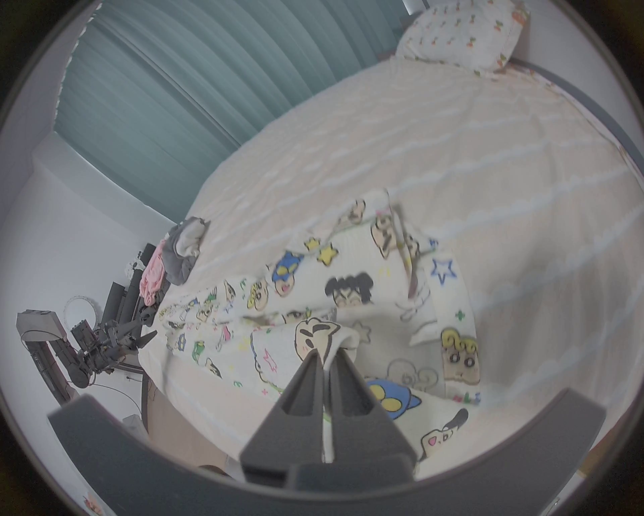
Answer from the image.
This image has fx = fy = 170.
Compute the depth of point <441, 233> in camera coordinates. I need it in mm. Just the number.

153

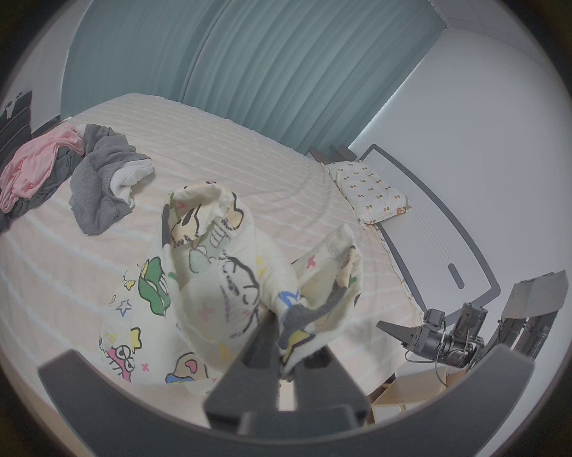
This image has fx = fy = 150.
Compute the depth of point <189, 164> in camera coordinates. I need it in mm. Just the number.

432

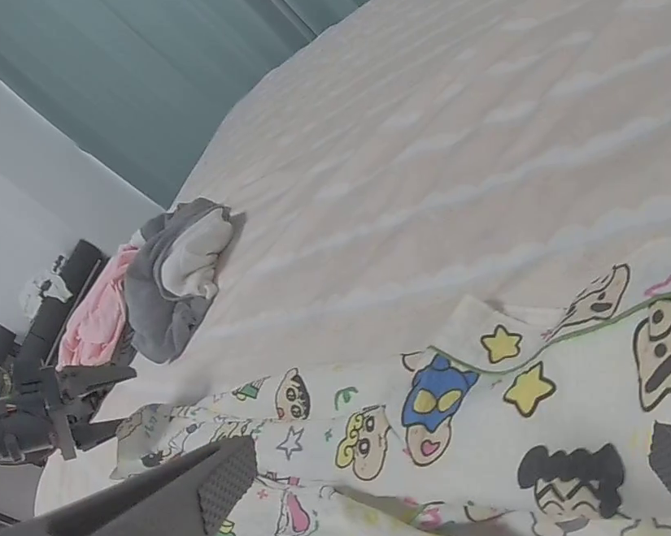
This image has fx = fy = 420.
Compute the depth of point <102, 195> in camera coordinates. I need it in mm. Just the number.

2465

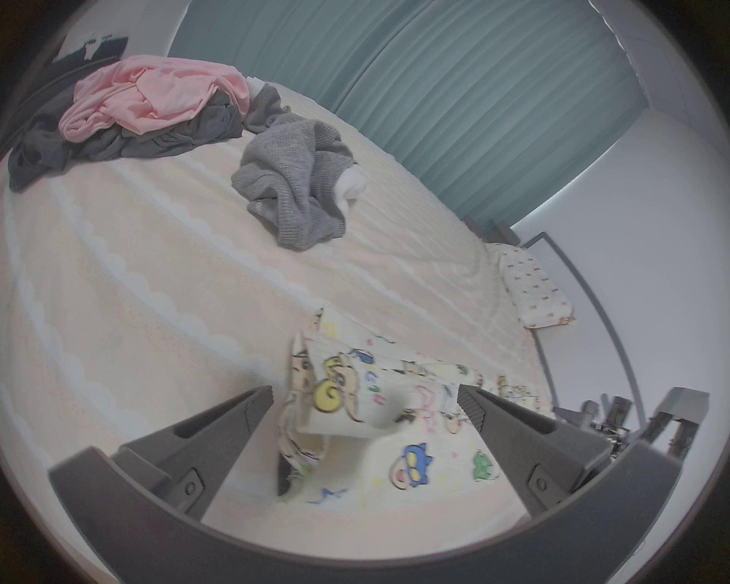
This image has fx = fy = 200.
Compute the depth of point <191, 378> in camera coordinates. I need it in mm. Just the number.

95

